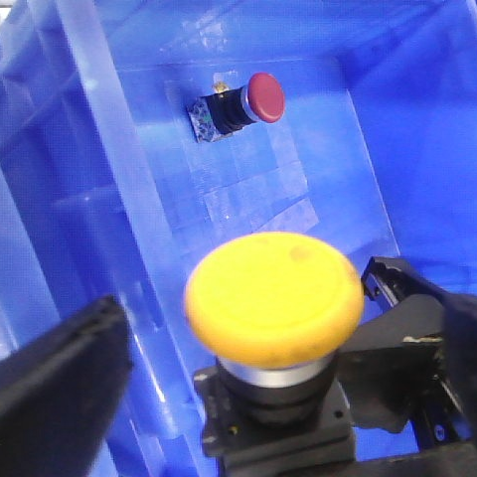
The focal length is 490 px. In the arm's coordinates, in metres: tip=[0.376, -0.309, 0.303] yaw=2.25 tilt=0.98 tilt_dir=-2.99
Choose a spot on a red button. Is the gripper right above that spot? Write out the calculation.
Red button: pixel (264, 96)
Going straight down, the gripper lands at: (282, 358)
Gap right in the image ~ 0.091 m, ignoring height (the point only appears left of the landing spot because of the viewpoint)
Gap up in the image ~ 0.214 m
Image right, in the arm's axes = (cos(yaw), sin(yaw)) = (cos(2.25), sin(2.25)) = (-0.628, 0.778)
Image up, in the arm's axes = (-sin(yaw), cos(yaw)) = (-0.778, -0.628)
Move = gap right * image right + gap up * image up = 0.091 * (-0.628, 0.778) + 0.214 * (-0.778, -0.628) = (-0.224, -0.064) m
New position = tip + move = (0.376, -0.309) + (-0.224, -0.064) = (0.152, -0.373) m
Length of the move = sqrt((-0.224)**2 + (-0.064)**2) = 0.233 m
Lined up (within 0.02 m)? 0.233 >= 0.02, so no
